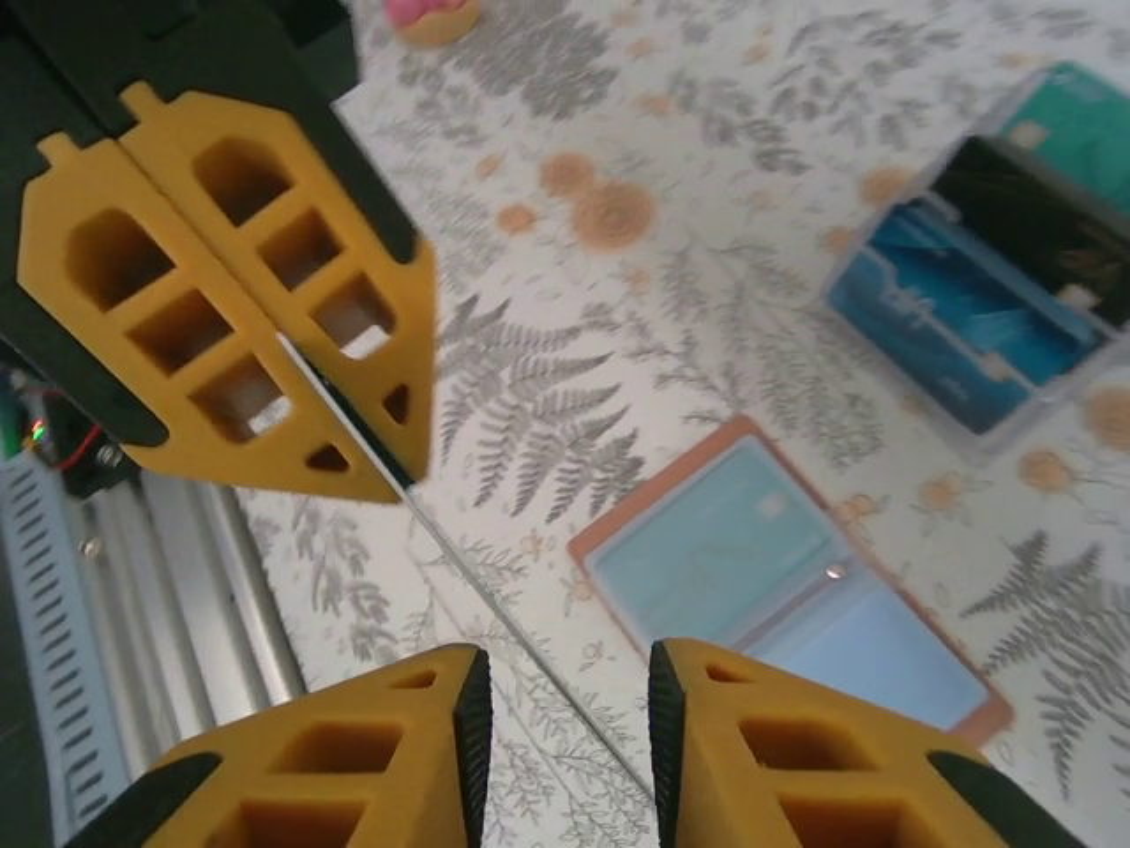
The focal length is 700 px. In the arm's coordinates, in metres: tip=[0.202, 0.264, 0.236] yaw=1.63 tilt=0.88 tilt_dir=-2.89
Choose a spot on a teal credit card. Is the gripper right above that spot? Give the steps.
Teal credit card: at (1072, 122)
Going straight down, the gripper lands at: (686, 700)
Error right in the image: about 0.171 m
Error up in the image: about 0.209 m
Image right, in the arm's axes = (cos(yaw), sin(yaw)) = (cos(1.63), sin(1.63)) = (-0.059, 0.998)
Image up, in the arm's axes = (-sin(yaw), cos(yaw)) = (-0.998, -0.059)
Move = error right * image right + error up * image up = 0.171 * (-0.059, 0.998) + 0.209 * (-0.998, -0.059) = (-0.219, 0.158) m
New position = tip + move = (0.202, 0.264) + (-0.219, 0.158) = (-0.017, 0.422) m
Length of the move = sqrt((-0.219)^2 + 0.158^2) = 0.270 m
Lined up (within 0.02 m)? 0.270 >= 0.02, so no
